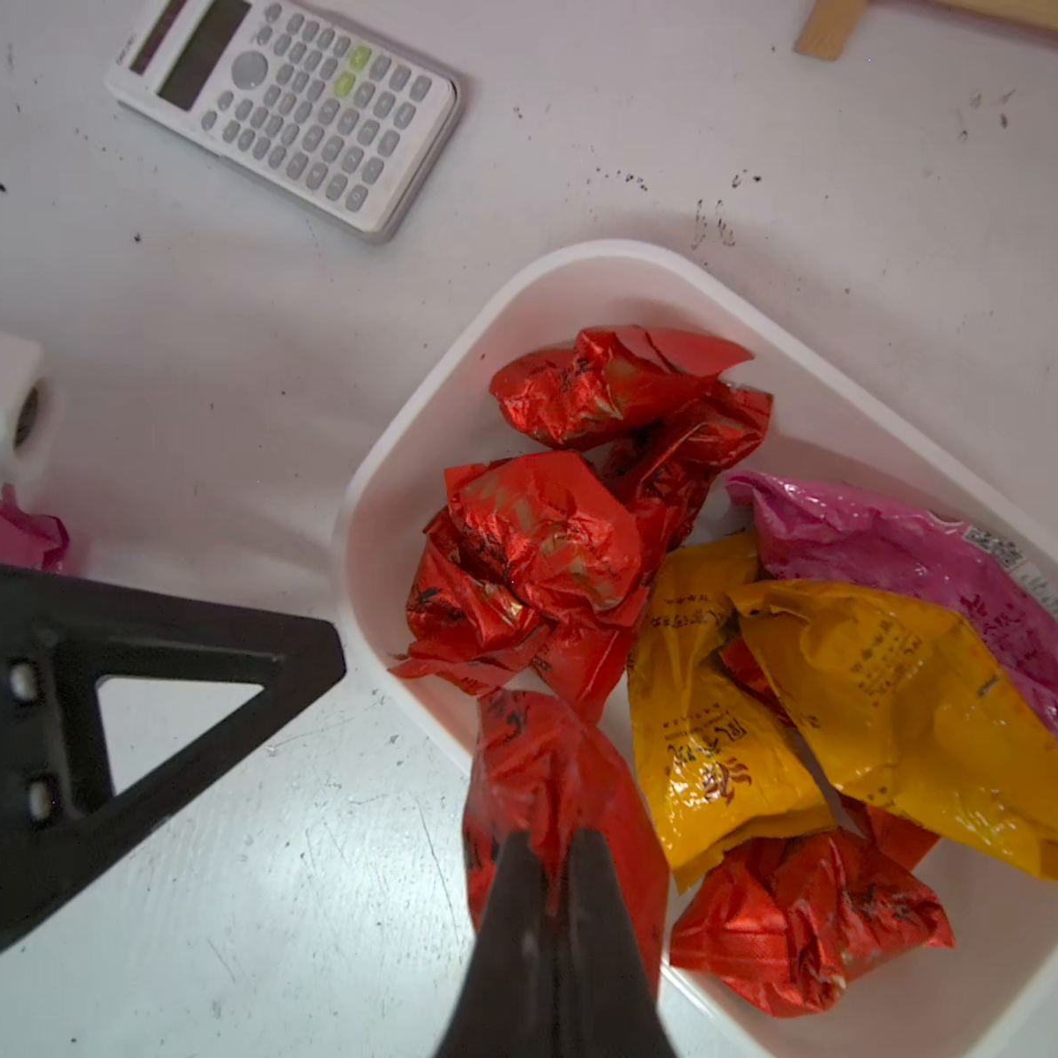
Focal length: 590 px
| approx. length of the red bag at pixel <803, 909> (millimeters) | 68 |
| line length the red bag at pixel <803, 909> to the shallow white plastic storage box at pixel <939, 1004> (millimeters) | 59 |
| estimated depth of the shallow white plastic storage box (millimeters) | 177 |
